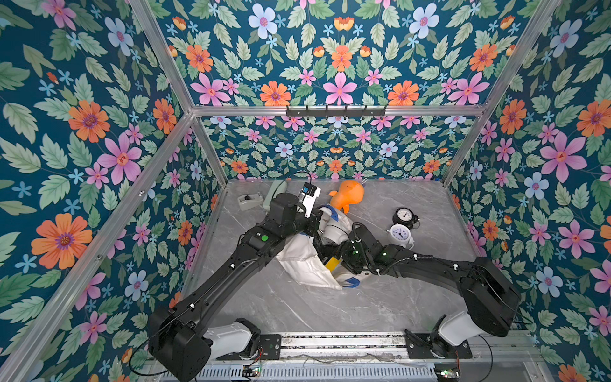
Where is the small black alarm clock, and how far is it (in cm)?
(404, 215), 105.1 cm
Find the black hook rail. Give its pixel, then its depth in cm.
(366, 112), 93.6 cm
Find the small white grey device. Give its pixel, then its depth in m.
(244, 201), 1.096 m
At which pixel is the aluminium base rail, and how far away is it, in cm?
(334, 346), 77.3 cm
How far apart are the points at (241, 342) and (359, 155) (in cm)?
89.9
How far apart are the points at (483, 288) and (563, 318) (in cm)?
47.0
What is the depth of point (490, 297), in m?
0.444
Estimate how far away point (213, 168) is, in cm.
117.3
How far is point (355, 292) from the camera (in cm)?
87.4
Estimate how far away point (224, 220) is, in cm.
109.7
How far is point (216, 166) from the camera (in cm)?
116.5
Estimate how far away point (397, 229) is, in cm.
100.9
